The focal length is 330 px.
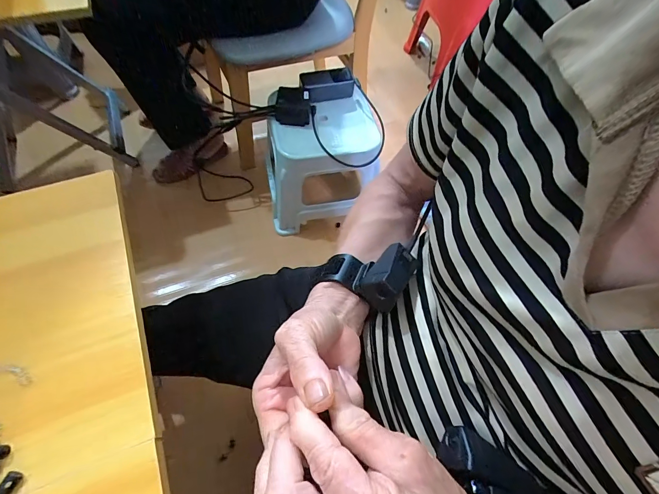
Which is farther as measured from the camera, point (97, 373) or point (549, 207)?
point (97, 373)

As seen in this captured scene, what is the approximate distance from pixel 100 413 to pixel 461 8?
1.34 m

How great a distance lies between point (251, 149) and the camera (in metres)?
1.17

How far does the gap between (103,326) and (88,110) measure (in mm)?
1245

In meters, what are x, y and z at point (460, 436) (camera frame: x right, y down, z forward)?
(0.095, 0.137, 0.237)

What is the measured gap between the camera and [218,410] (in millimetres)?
704

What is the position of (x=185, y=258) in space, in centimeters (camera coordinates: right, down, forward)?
(-39.0, 3.2, 88.9)

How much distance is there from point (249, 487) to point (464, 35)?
1.39 metres

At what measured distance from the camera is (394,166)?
1.220 ft

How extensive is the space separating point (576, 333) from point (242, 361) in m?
0.43

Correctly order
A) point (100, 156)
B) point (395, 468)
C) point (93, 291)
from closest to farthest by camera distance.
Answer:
point (395, 468)
point (93, 291)
point (100, 156)

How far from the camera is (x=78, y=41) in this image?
4.402 feet

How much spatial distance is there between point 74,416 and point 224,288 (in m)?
0.26

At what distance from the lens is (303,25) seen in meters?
0.82

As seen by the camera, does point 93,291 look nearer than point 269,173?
Yes

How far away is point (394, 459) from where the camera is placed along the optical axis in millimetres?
169

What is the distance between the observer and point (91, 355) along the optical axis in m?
0.29

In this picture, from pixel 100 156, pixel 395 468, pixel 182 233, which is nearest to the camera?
pixel 395 468

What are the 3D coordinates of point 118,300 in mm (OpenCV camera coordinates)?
(-200, 51, 311)

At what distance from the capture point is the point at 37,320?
0.30 meters

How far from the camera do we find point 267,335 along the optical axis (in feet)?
1.61

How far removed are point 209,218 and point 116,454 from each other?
74.6 cm

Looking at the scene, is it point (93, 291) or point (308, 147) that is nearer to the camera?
point (93, 291)
